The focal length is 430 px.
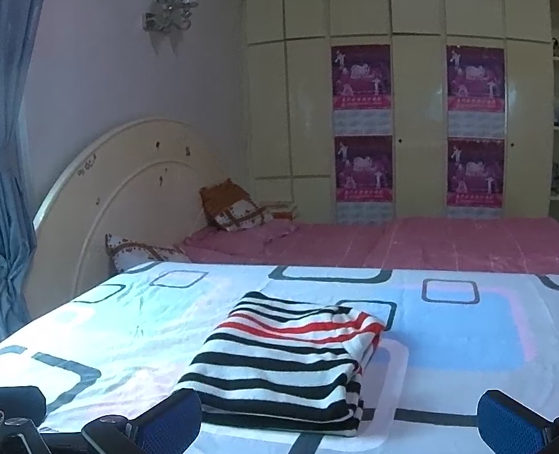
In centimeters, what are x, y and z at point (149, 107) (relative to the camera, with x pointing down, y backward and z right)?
(-56.1, -190.5, -60.8)

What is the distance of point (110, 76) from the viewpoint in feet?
5.349

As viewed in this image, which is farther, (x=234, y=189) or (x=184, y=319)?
(x=234, y=189)

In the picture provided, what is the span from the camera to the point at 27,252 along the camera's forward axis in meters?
1.137

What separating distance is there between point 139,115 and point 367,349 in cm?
166.3

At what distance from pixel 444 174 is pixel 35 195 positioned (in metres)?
2.369

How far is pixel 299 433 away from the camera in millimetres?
404

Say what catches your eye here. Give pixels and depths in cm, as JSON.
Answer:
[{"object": "wardrobe", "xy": [417, 17], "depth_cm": 249.8}]

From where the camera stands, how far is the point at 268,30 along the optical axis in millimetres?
2777

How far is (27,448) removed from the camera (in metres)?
0.068

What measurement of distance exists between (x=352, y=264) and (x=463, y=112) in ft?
4.965

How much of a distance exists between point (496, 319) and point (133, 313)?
24.46 inches

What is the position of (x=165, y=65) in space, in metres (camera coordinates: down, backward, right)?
(-0.807, -2.003, -0.575)

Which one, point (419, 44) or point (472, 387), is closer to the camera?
point (472, 387)

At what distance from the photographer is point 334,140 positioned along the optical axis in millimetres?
2849

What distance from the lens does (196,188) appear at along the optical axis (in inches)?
87.29

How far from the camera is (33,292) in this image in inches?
47.12
